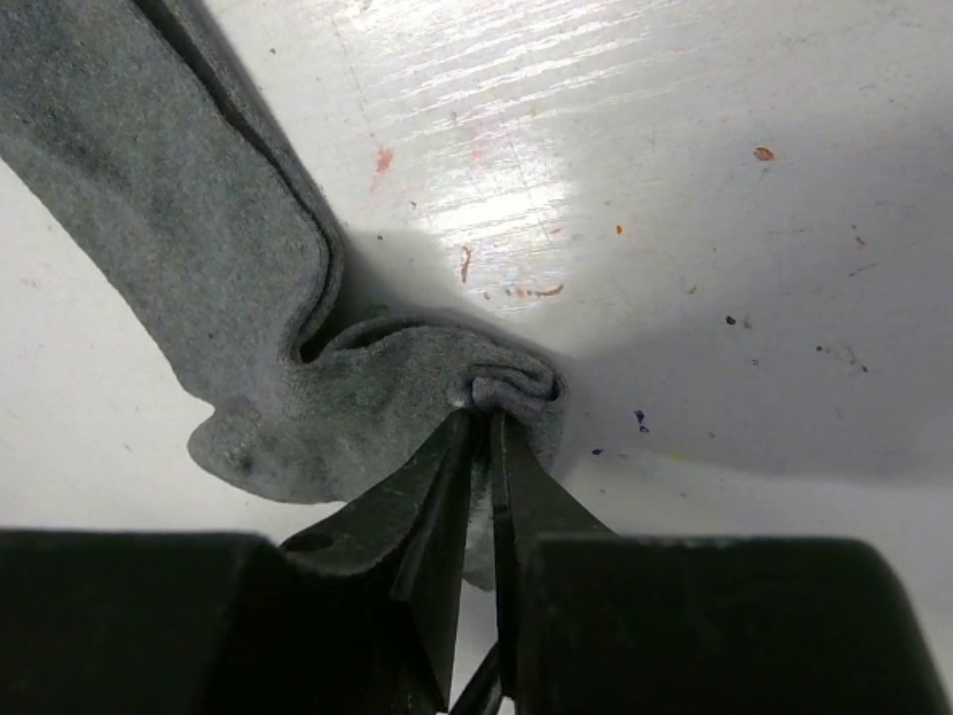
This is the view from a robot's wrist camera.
Operator: Depth estimate for the dark grey mid-length fabric sock, please. Give it in millimetres.
Robot: The range from the camera to the dark grey mid-length fabric sock is 146mm.
Operator: From the jaws, how far left or right is the dark grey mid-length fabric sock? Give it in millimetres.
Robot: Seen from the wrist camera, the dark grey mid-length fabric sock is offset from the fingertips by 86mm to the left.
